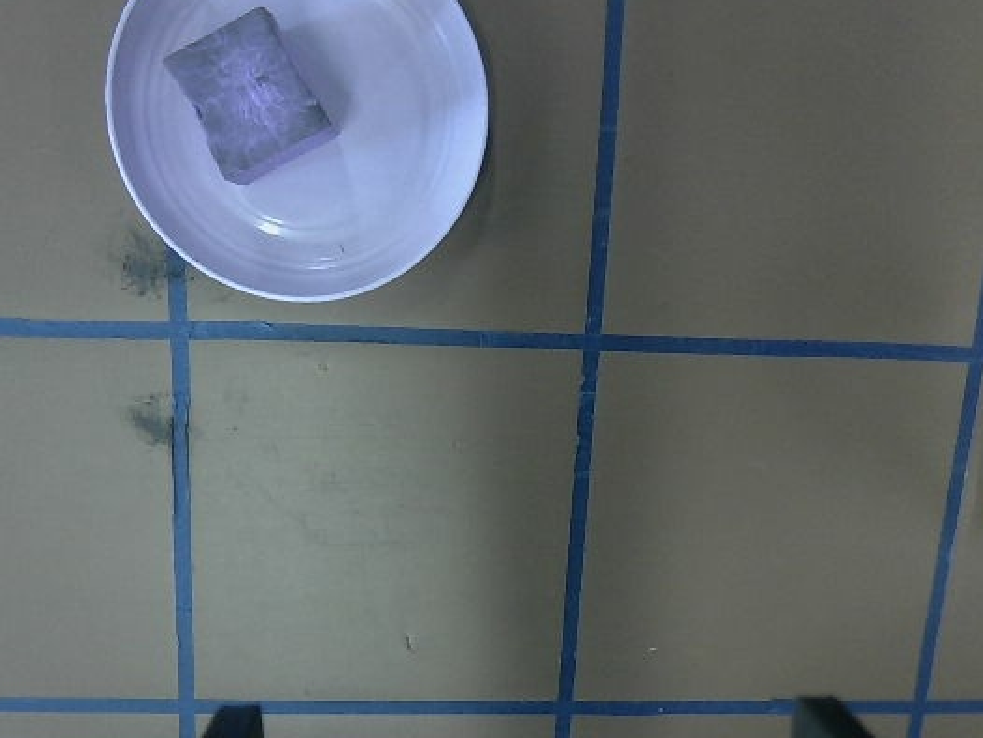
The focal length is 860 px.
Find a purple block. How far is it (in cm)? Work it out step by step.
Pixel: (258, 111)
Edge pixels: (202, 122), (296, 71)
Apparent size = √((296 - 202)² + (122 - 71)²) = 107 px
Real size ≈ 5.2 cm
Depth = focal length · real size / apparent size = 860 · 5.2 / 107 = 41.8 cm
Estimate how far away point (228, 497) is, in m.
0.521
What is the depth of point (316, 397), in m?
0.512
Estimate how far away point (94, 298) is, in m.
0.493
